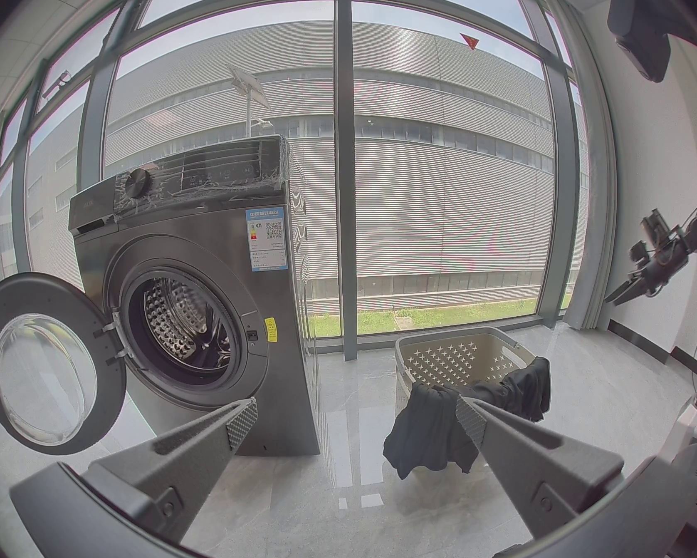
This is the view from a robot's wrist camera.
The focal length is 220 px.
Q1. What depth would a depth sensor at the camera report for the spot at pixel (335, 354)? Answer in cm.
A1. 109.9cm, roughly.

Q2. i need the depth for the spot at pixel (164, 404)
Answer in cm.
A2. The spot at pixel (164, 404) sits about 43.3cm away.

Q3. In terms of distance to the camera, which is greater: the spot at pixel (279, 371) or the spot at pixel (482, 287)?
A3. I'd go with the spot at pixel (482, 287).

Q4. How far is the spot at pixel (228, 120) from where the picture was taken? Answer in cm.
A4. Approximately 80.8cm.

